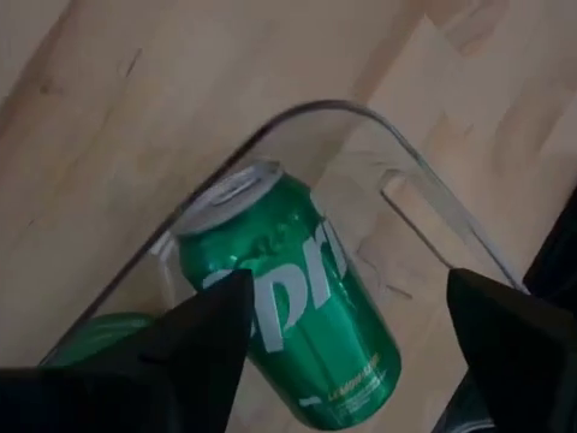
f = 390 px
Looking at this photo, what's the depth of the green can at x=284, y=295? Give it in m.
0.143 meters from the camera.
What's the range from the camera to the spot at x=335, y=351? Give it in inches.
Depth: 5.8 inches.
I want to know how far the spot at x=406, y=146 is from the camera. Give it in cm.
Approximately 23.6 centimeters.
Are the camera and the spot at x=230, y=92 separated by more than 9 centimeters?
yes
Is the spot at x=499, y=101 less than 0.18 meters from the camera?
no
